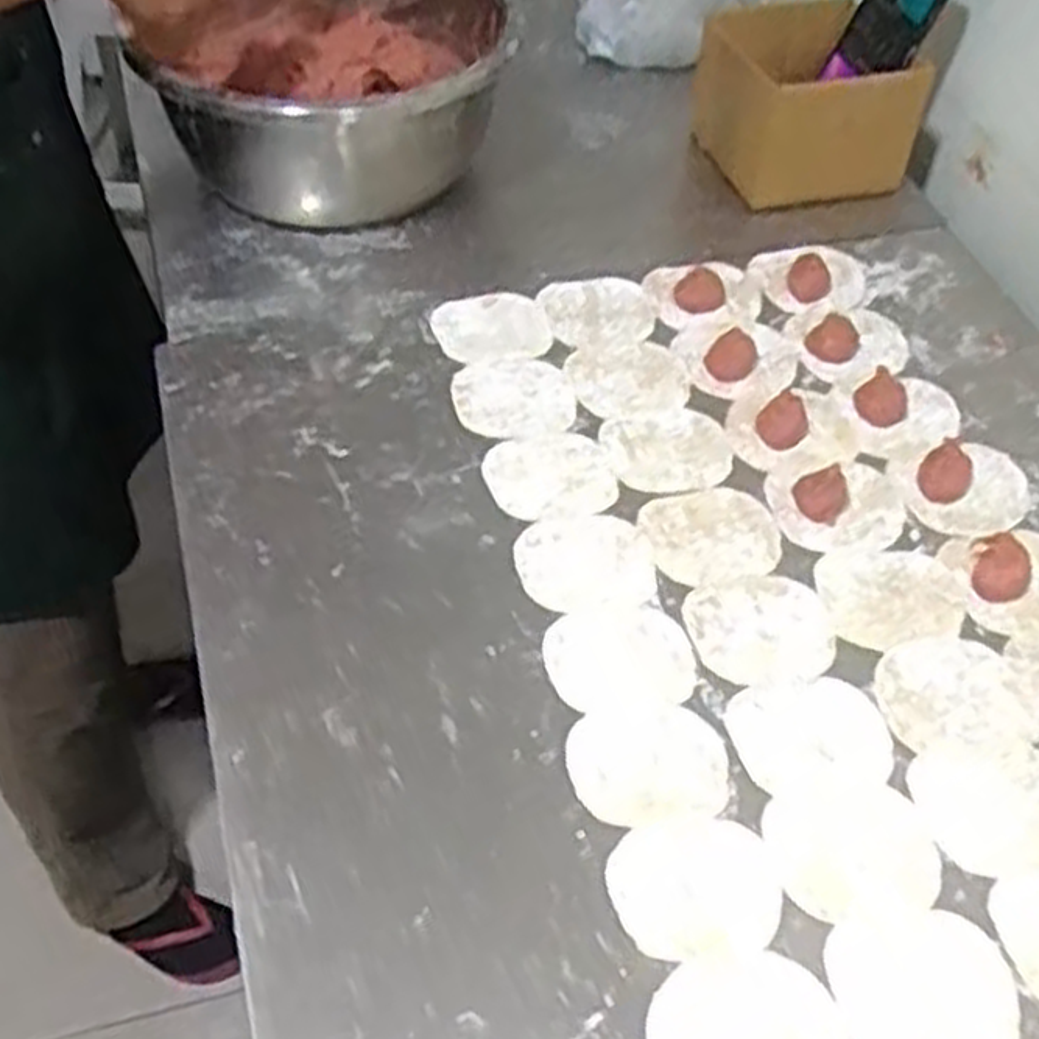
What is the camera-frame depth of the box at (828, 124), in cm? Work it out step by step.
Opposite edges: (691, 103), (928, 103)
Real span parallel to the image plane ≈ 19.0 cm
Span in the image = 928 - 691 = 237 px
Focal length ≈ 1200 px
Distance from the camera = focal length · real span / span in the image = 1200 · 19.0 / 237 = 96.2 cm
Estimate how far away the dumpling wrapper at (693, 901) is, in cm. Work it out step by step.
Opposite edges: (607, 891), (783, 893)
Real span parallel to the image plane ≈ 8.3 cm
Span in the image = √((783 - 607)² + (893 - 891)²) = 176 px
Distance from the camera = focal length · real span / span in the image = 1200 · 8.3 / 176 = 56.6 cm
